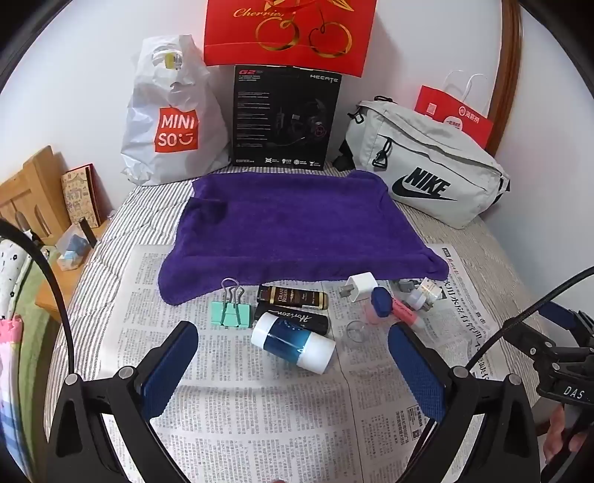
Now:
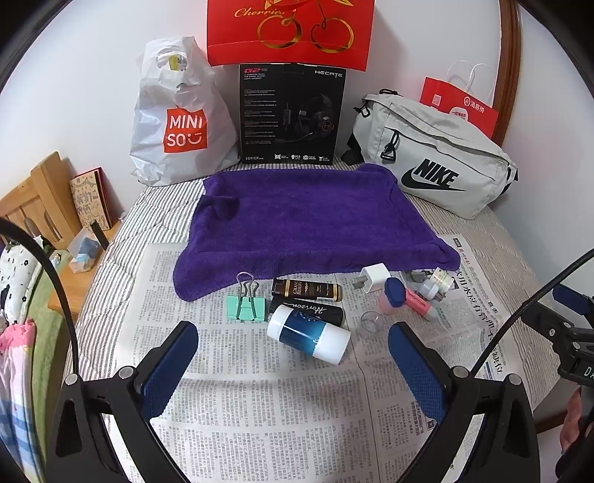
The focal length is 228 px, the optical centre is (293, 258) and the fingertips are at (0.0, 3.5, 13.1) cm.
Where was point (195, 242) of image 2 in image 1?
[182, 246]
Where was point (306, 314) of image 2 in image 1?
[290, 323]
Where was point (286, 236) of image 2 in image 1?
[274, 242]
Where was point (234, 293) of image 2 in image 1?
[219, 298]
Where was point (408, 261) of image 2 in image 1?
[396, 271]
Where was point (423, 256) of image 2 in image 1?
[411, 265]
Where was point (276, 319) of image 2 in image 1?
[261, 326]
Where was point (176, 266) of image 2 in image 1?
[162, 269]
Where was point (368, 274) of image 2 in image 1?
[355, 283]
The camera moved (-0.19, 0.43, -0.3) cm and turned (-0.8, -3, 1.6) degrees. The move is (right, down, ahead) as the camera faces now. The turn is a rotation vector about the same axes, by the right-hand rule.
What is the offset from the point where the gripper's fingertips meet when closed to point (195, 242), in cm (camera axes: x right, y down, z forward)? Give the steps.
Same point in image 1: (182, 246)
Lens distortion: small
With the camera's turn undone = (182, 246) rotated by (0.8, 3, -1.6) degrees = (196, 246)
Parallax in y = 246 - 242 = 4 px, too small to triangulate
Depth ≈ 26.2 cm
Right of the camera ≈ -12.0 cm
Down from the camera ≈ -1.9 cm
Offset = (right, down, depth) - fingertips = (-12.0, -1.9, 26.2) - (0.0, 3.5, 13.1) = (-12.0, -5.4, 13.1) cm
Would closing now pinch that exact spot? no
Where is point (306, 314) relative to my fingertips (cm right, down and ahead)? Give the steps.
Same point in image 1: (290, 323)
Lens distortion: small
With the camera's turn undone = (290, 323) rotated by (0.8, 3, -1.6) degrees = (304, 320)
Parallax in y = 320 - 314 = 6 px, too small to triangulate
Depth ≈ 21.3 cm
Right of the camera ≈ 1.2 cm
Down from the camera ≈ 5.4 cm
Offset = (right, down, depth) - fingertips = (1.2, 5.4, 21.3) - (0.0, 3.5, 13.1) = (1.2, 1.9, 8.2) cm
Would closing now pinch that exact spot? no
